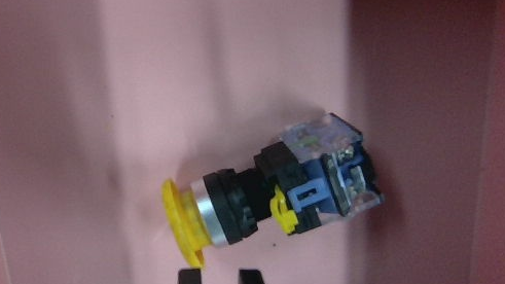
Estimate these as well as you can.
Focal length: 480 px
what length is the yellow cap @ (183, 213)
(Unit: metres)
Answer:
Roughly 0.036 meters
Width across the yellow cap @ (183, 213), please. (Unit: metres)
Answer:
Roughly 0.012 meters
